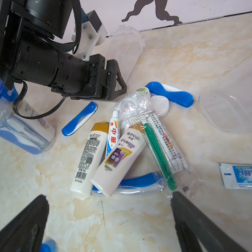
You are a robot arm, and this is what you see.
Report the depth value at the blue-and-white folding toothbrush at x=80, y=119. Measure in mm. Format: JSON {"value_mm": 314}
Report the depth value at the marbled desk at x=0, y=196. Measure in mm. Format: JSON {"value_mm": 265}
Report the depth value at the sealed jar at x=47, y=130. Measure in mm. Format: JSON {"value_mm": 292}
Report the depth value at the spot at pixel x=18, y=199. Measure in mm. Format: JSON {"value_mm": 253}
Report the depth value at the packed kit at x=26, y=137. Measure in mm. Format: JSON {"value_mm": 255}
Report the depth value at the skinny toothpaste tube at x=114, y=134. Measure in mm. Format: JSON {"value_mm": 251}
